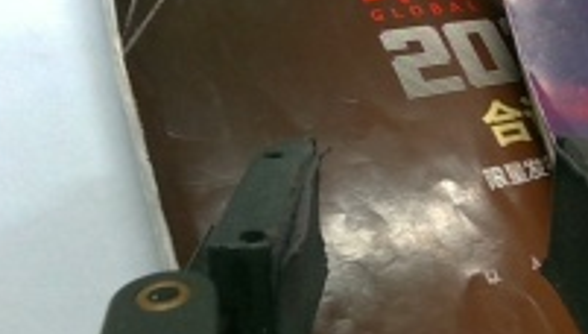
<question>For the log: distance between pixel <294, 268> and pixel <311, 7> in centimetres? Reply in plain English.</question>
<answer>distance from pixel <294, 268> to pixel <311, 7> is roughly 10.4 centimeters</answer>
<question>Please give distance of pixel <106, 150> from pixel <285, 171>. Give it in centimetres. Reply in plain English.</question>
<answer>distance from pixel <106, 150> to pixel <285, 171> is roughly 6.5 centimeters</answer>
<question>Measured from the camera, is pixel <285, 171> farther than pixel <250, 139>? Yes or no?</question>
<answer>No</answer>
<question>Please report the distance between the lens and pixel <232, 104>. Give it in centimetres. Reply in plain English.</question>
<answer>The depth of pixel <232, 104> is 15.0 centimeters.</answer>
